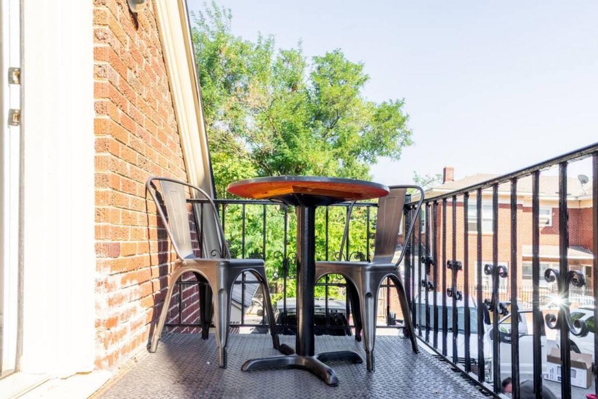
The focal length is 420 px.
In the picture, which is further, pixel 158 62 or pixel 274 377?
pixel 158 62

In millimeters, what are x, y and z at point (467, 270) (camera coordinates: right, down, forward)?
(768, 323, 1900)

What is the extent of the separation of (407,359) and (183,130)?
7.68 feet

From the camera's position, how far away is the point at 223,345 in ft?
6.21

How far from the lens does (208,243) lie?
13.6 ft

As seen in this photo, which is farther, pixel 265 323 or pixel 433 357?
pixel 265 323

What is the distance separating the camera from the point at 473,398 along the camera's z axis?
1590mm

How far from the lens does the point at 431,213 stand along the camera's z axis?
2.63m

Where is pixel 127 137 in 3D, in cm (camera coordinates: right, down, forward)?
(-80, -29, 195)

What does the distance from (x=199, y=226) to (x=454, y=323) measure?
2.21 metres

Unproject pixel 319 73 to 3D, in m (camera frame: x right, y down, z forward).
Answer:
(0.90, -5.43, 17.98)

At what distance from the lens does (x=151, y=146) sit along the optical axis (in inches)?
94.2

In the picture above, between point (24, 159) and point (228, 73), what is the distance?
16611mm

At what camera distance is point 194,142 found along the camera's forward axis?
141 inches

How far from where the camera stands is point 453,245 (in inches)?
81.1

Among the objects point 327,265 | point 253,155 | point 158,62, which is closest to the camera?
point 327,265

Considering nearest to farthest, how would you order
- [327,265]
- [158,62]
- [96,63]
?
1. [96,63]
2. [327,265]
3. [158,62]

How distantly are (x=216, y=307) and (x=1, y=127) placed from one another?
43.7 inches

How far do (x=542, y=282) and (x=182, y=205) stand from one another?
56.5ft

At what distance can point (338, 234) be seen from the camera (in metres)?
13.1

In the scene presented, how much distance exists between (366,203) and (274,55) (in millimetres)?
16774

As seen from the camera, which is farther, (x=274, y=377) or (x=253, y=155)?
(x=253, y=155)

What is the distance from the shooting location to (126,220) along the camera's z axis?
192 centimetres
